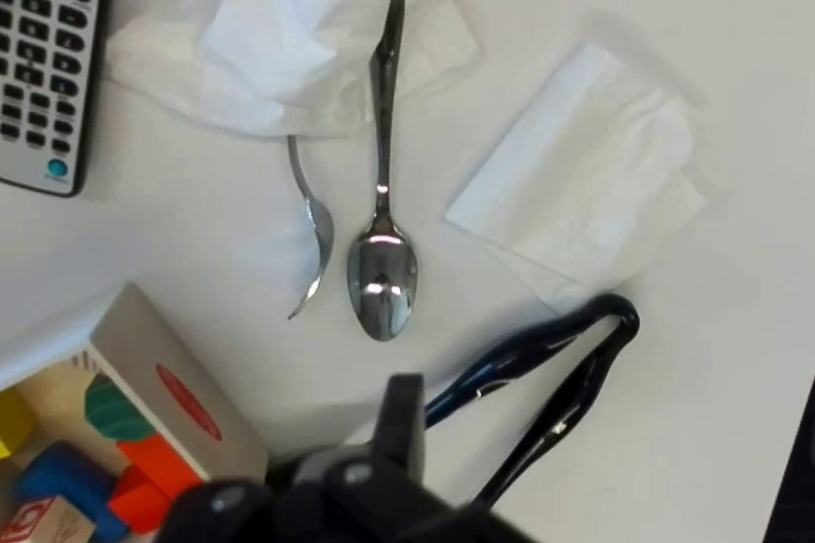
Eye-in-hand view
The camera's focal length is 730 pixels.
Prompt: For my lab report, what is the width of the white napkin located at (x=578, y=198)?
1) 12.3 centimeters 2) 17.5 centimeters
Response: 1)

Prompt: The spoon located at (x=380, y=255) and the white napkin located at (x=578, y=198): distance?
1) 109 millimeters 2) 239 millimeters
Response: 1)

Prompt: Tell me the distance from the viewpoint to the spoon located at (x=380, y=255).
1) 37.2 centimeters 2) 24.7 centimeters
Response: 1)

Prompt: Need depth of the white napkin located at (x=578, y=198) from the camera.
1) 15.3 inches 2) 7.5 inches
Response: 1)

